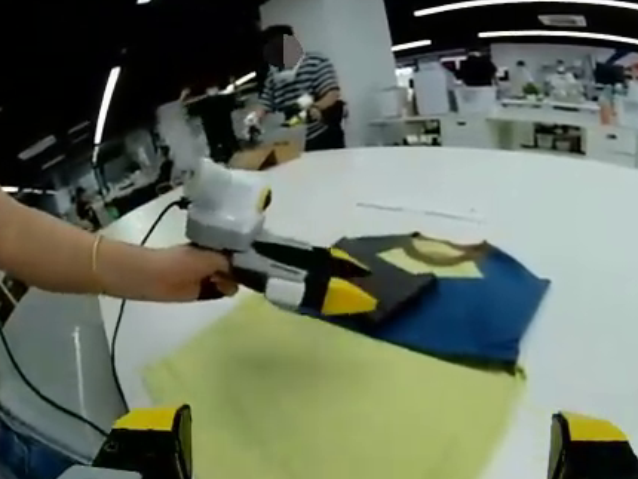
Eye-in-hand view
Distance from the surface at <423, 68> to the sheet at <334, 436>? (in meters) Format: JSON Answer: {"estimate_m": 2.759}
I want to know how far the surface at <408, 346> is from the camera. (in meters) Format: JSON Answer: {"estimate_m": 0.278}
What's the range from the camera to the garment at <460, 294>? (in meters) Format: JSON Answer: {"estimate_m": 0.318}
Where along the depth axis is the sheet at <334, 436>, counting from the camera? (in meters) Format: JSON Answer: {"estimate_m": 0.214}
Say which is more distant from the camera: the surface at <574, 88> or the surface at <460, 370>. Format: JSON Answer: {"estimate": "surface at <574, 88>"}
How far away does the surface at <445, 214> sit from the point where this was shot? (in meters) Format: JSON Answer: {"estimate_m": 0.533}
